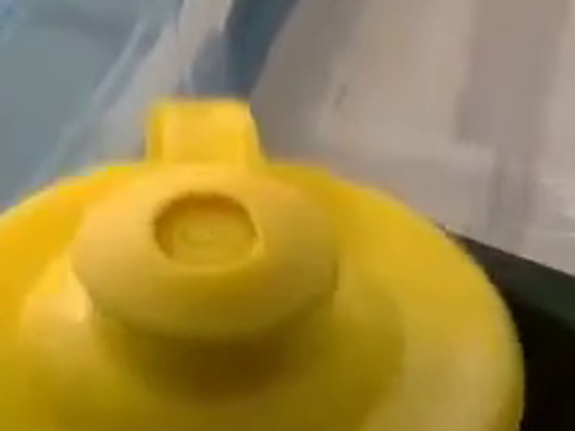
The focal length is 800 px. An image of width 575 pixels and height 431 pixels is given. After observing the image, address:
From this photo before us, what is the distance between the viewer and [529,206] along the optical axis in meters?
0.284

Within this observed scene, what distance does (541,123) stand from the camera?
0.306 metres

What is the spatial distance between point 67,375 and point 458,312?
0.036 meters

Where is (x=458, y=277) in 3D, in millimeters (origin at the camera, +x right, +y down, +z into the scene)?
(15, 6, 81)

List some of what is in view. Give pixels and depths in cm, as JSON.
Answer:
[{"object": "cap", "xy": [216, 319], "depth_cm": 6.4}]

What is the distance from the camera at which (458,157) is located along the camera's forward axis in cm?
29.2

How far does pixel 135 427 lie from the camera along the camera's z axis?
0.066 m

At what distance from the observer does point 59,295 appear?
7.0cm

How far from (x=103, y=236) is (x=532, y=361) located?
0.141 feet

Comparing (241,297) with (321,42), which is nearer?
(241,297)

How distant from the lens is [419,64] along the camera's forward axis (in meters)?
0.318

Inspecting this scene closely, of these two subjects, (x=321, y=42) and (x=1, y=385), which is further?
(x=321, y=42)

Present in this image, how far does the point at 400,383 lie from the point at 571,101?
0.264 meters

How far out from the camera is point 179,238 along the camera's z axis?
0.224ft

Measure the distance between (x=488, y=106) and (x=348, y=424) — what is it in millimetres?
254

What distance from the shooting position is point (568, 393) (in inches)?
3.15

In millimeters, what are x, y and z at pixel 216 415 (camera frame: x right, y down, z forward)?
(-6, 16, 67)
